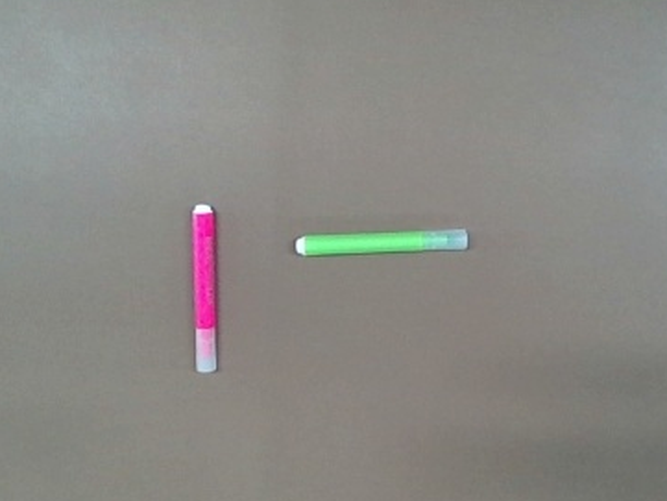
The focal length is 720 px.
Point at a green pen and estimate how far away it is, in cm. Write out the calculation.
Location: (440, 239)
Edges: (296, 246), (466, 239)
Apparent span = sqrt((466 - 296)^2 + (246 - 239)^2) = 170 px
Real span: about 13.3 cm
Depth = focal length * real span / apparent span = 720 * 13.3 / 170 = 56.3 cm
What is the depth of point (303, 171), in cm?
55.9
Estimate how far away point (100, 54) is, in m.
0.550
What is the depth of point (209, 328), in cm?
57.3
